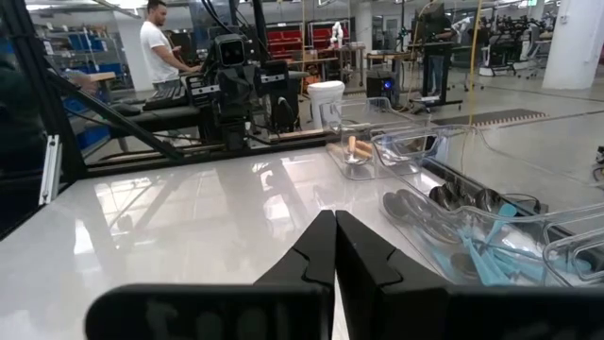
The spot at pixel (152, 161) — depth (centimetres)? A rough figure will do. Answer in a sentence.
From the lens, the spot at pixel (152, 161) is about 72 centimetres away.
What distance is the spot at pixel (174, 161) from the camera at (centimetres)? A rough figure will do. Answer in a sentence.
From the viewpoint of this photo, the spot at pixel (174, 161) is 71 centimetres away.
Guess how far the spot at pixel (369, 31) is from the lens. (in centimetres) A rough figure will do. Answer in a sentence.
In camera coordinates, the spot at pixel (369, 31) has a depth of 465 centimetres.
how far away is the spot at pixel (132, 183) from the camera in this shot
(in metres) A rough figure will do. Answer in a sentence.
The z-distance from the camera to the spot at pixel (132, 183) is 0.63 metres.
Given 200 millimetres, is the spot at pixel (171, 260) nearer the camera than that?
no
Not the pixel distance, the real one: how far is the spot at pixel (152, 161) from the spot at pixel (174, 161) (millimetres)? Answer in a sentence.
Going straight from the spot at pixel (152, 161) to the spot at pixel (174, 161) covers 53 millimetres.
